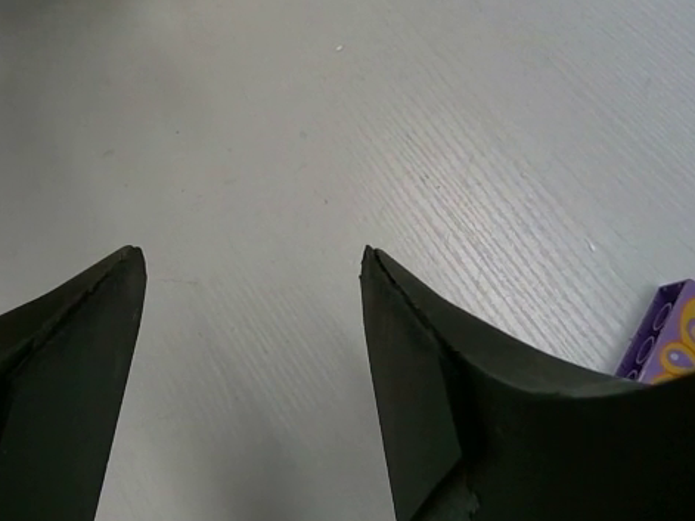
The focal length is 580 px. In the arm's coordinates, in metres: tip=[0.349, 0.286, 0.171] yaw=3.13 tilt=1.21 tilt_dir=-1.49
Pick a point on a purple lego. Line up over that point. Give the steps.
Purple lego: pixel (678, 340)
Going straight down, the gripper lands at: (336, 321)
Gap right in the picture ≈ 0.139 m
Gap up in the picture ≈ -0.013 m
Picture right, in the arm's axes = (cos(yaw), sin(yaw)) = (cos(3.13), sin(3.13)) = (-1.000, 0.012)
Picture up, in the arm's axes = (-sin(yaw), cos(yaw)) = (-0.012, -1.000)
Move = gap right × picture right + gap up × picture up = 0.139 × (-1.000, 0.012) + (-0.013) × (-0.012, -1.000) = (-0.139, 0.015) m
Target = tip + move = (0.349, 0.286) + (-0.139, 0.015) = (0.210, 0.301) m
Length of the move = √((-0.139)² + 0.015²) = 0.140 m
Lined up already (within 0.02 m)? 0.140 ≥ 0.02, so no
